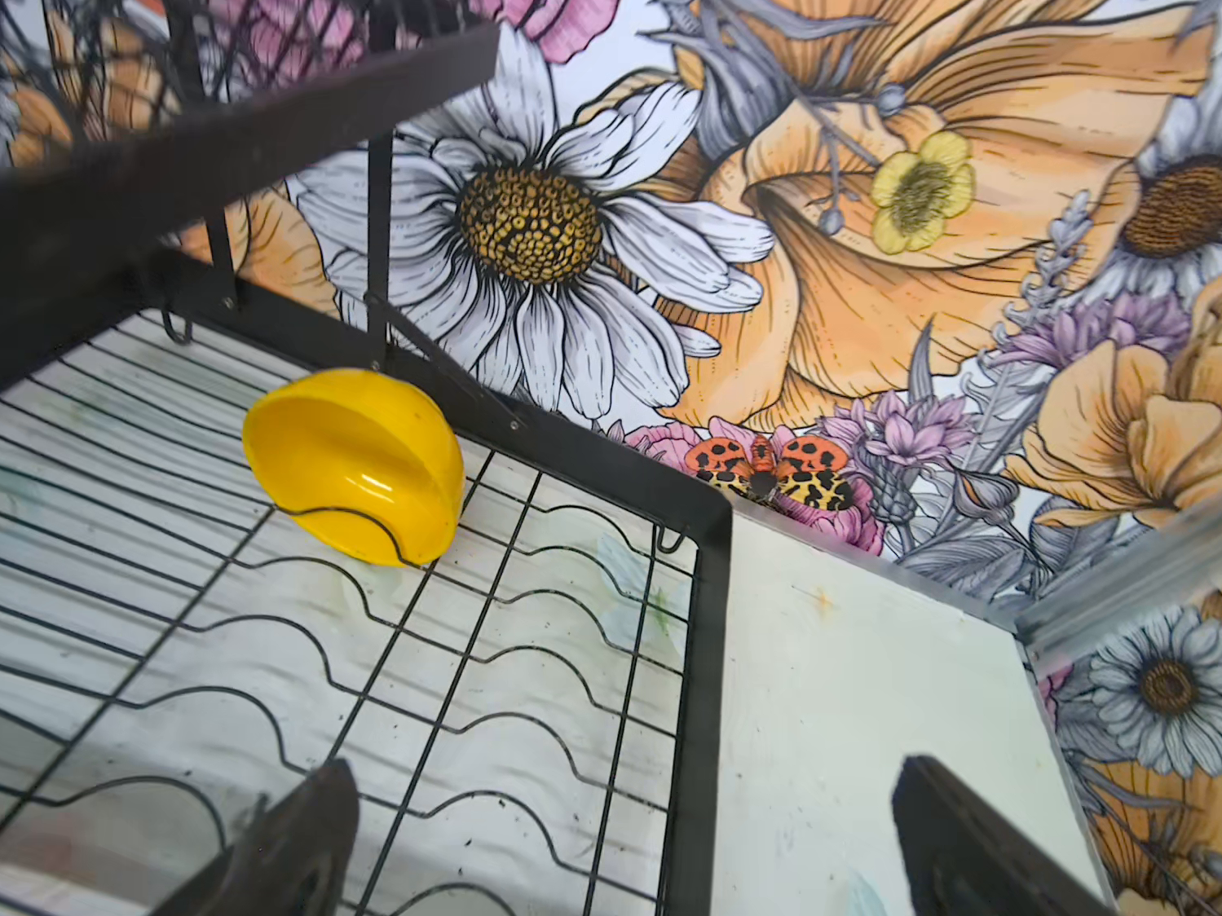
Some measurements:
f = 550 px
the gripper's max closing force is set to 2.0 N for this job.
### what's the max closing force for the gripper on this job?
the max closing force is set to 2.0 N.

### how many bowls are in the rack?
there is one bowl in the rack.

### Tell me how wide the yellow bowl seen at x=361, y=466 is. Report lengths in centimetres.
Around 10.9 centimetres, I'd say.

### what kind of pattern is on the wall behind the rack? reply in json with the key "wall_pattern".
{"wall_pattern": "floral"}

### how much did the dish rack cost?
i can't tell what the rack cost from a photo.

